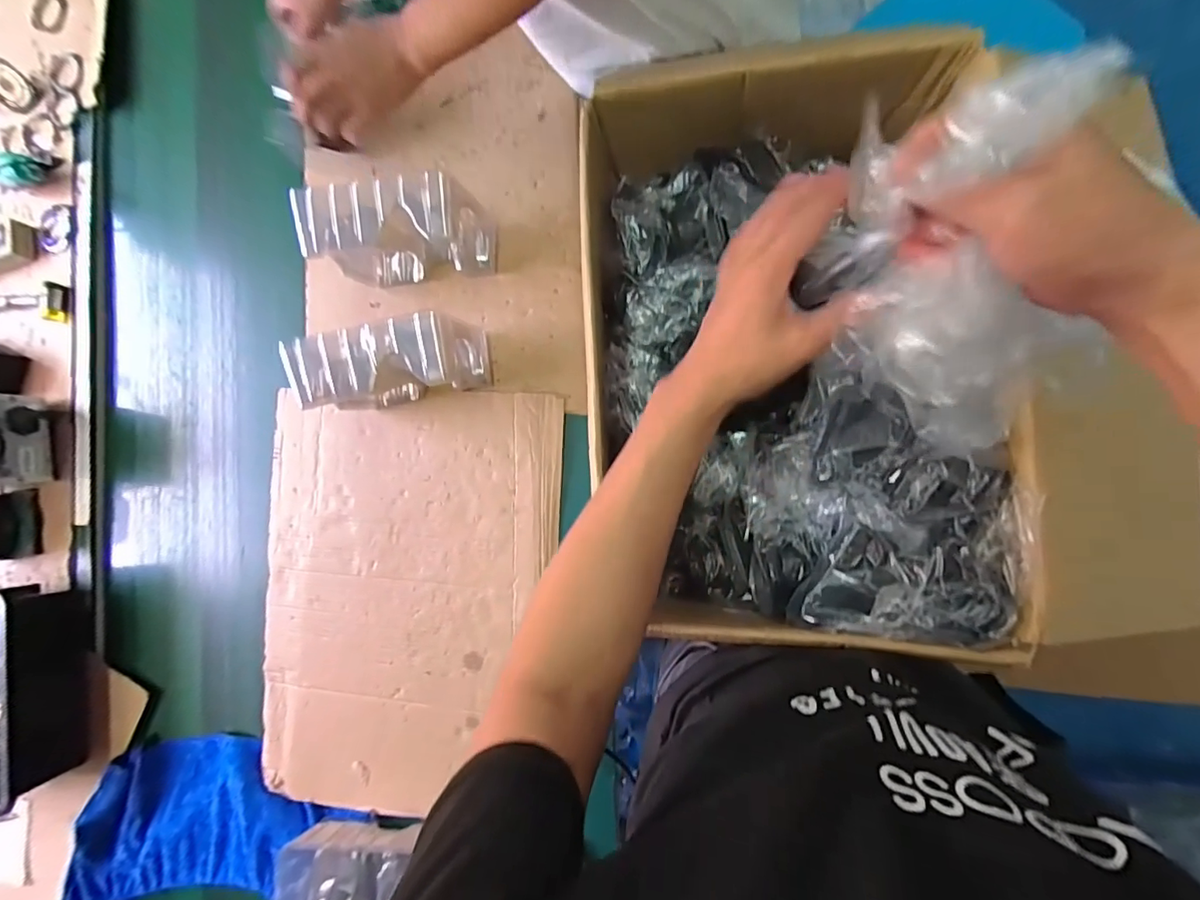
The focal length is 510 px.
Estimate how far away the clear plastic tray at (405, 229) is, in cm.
57.9
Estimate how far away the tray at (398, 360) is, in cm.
58.1
